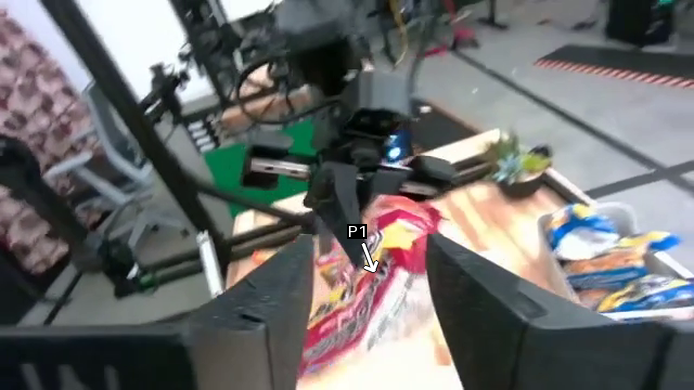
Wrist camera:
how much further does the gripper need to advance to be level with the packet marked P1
About 0.09 meters

